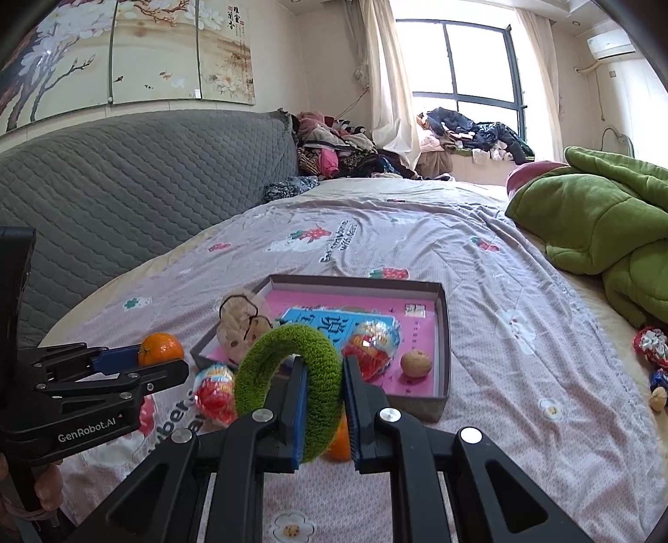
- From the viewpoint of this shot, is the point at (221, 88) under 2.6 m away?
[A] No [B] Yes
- B
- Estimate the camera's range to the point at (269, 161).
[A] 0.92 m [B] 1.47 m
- B
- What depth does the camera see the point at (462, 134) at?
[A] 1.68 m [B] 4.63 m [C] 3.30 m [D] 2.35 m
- D
